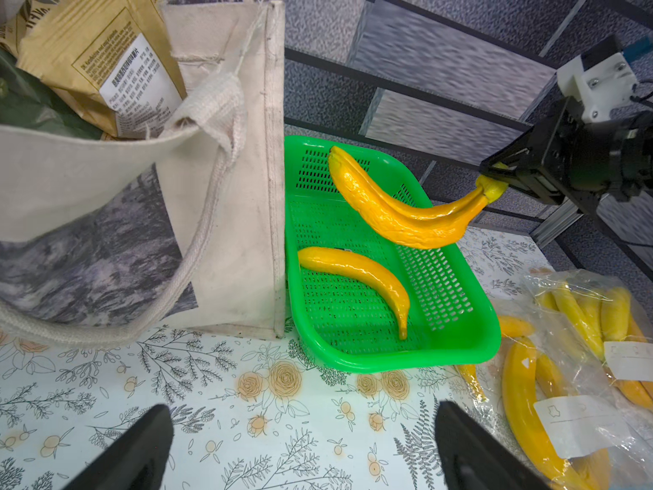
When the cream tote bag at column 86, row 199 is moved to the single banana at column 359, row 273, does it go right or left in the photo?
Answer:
Right.
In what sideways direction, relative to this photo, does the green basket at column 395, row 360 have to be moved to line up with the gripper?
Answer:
Left.
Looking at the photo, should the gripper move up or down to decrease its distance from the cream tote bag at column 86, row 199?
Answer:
Up.
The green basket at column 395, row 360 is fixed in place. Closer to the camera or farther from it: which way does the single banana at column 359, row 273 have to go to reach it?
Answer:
Closer.
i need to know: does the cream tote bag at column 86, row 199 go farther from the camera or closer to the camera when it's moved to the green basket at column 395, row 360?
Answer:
Farther.
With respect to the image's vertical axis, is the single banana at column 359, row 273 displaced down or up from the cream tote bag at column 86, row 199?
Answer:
Down.
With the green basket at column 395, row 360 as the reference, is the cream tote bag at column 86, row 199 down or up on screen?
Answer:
Up.
